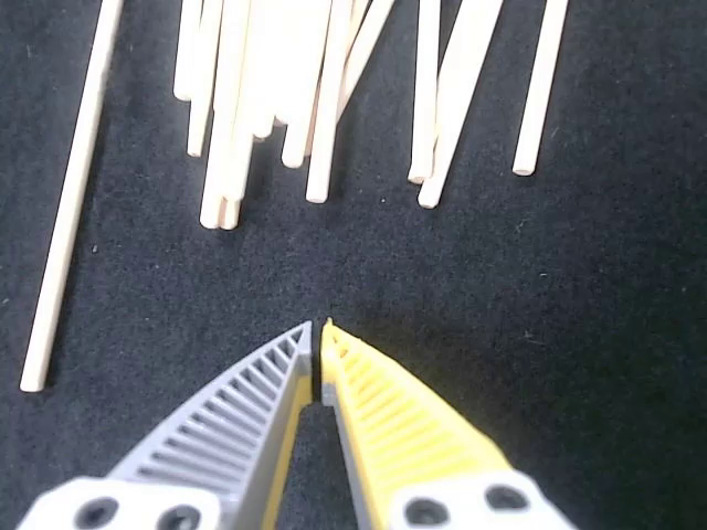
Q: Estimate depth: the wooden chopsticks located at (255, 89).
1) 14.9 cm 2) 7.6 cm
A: 1
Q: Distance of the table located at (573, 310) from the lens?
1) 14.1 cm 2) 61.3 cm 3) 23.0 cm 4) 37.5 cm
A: 1
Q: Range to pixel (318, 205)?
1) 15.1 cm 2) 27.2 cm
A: 1
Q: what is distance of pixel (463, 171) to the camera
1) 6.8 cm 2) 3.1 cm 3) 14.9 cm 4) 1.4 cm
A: 3
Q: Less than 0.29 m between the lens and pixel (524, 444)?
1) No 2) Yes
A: 2
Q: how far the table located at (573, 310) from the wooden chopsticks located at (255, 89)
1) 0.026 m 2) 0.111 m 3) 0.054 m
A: 2
